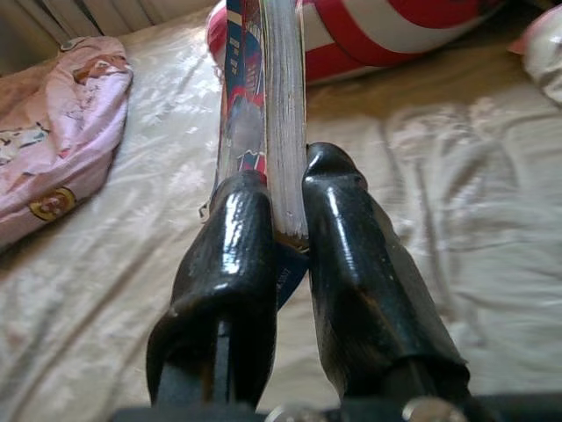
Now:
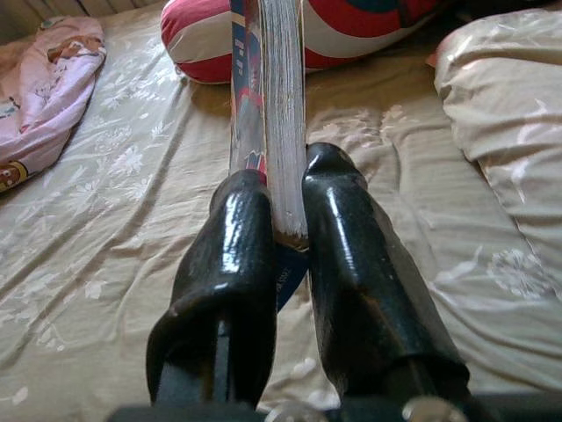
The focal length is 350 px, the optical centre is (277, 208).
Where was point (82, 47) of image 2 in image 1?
[108, 65]
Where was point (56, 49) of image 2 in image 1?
[82, 70]
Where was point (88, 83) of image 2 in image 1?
[122, 101]
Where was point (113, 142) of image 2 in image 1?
[165, 160]
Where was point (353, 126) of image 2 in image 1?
[441, 123]
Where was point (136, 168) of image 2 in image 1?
[199, 185]
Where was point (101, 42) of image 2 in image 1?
[126, 60]
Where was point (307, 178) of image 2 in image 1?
moved
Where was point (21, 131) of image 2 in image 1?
[61, 155]
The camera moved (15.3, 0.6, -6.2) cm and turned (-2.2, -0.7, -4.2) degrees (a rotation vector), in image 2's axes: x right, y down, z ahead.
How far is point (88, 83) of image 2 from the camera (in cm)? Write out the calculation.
Same point in image 1: (122, 101)
Lens distortion: small
Without the rotation = (122, 101) rotated by (2.2, 0.7, 4.2) degrees = (134, 76)
Shift in x = 134 − 88 = 46 px
Pixels from centre = 134 − 277 = -143 px
Depth = (focal length × move right − pixels from centre × move ahead) / shift = (350 × 15.3 − (-143) × (-6.2)) / 46 = (5355 − 886.6) / 46 = 4468.4 / 46 = 97.1 cm
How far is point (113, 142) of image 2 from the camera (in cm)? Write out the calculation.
Same point in image 1: (165, 160)
Lens distortion: small
Without the rotation = (165, 160) rotated by (2.2, 0.7, 4.2) degrees = (173, 138)
Shift in x = 173 − 113 = 60 px
Pixels from centre = 173 − 277 = -104 px
Depth = (focal length × move right − pixels from centre × move ahead) / shift = (350 × 15.3 − (-104) × (-6.2)) / 60 = (5355 − 644.8) / 60 = 4710.2 / 60 = 78.5 cm
